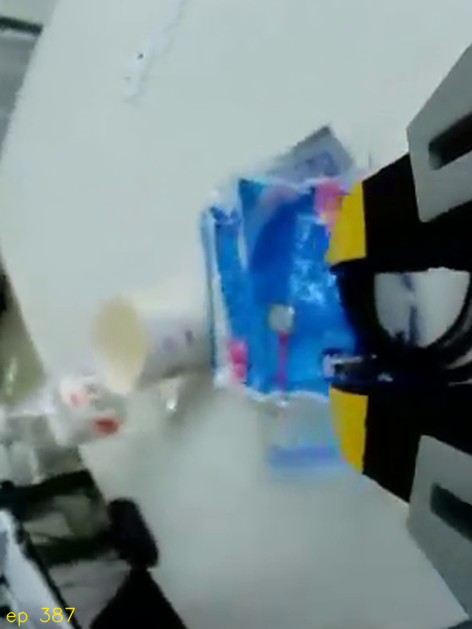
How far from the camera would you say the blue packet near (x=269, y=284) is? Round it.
0.21 m
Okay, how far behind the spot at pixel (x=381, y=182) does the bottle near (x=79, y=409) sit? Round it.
0.15 m
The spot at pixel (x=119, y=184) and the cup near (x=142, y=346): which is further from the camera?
the spot at pixel (x=119, y=184)
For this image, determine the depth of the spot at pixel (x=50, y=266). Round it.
0.49 m
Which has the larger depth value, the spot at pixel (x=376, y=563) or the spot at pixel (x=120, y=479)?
the spot at pixel (x=120, y=479)
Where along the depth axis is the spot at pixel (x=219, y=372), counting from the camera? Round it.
0.25 m
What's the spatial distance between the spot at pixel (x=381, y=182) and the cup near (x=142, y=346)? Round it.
0.18 m
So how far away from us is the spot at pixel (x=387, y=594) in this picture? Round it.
0.18 m
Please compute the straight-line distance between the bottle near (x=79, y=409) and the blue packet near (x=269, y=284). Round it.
0.16 m
